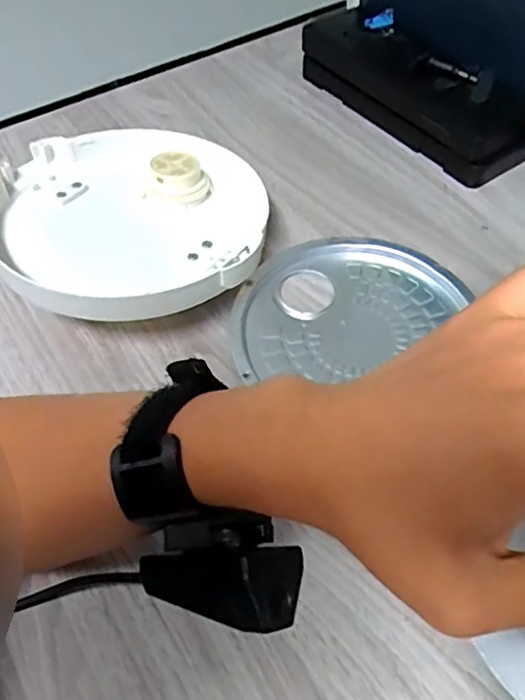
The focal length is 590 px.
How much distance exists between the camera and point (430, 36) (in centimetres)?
54.0

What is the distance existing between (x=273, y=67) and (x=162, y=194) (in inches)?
11.40

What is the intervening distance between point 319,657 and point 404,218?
1.158 feet

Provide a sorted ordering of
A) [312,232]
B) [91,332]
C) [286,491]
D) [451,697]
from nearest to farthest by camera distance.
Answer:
[286,491] → [451,697] → [91,332] → [312,232]

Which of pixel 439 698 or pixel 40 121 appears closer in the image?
pixel 439 698

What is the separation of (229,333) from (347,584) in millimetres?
185

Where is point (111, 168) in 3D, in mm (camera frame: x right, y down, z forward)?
(-123, -147, 475)

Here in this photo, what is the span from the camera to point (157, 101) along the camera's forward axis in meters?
0.61

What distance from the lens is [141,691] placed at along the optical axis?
0.30 metres

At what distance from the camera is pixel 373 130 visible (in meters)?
0.58

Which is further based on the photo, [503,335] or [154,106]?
[154,106]

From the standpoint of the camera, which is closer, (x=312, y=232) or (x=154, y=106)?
(x=312, y=232)

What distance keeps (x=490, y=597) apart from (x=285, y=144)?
0.49 meters

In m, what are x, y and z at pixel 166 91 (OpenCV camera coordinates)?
(-0.099, -0.266, 0.601)

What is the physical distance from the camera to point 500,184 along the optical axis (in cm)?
54.1

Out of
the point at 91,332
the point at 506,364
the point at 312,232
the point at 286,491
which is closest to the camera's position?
the point at 506,364

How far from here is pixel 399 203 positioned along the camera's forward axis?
1.713 ft

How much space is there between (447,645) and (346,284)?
0.822 ft

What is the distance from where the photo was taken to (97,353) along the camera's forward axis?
42.6 centimetres

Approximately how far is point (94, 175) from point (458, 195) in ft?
1.03

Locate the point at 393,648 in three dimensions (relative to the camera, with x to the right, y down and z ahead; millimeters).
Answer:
(68, 154, 314)

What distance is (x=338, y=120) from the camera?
592mm

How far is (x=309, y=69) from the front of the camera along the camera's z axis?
614mm
